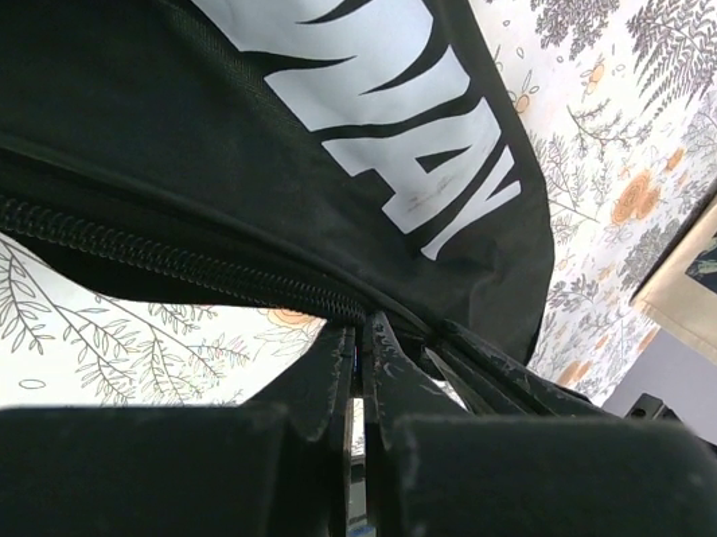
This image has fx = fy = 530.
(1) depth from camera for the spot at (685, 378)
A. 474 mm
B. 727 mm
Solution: B
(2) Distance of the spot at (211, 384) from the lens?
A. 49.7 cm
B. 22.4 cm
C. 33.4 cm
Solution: B
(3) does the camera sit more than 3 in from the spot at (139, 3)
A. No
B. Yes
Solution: B
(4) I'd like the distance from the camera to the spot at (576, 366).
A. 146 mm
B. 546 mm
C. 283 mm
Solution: B
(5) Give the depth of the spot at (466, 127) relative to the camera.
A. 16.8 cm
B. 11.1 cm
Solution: A
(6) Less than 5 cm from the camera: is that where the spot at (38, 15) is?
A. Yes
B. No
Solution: B
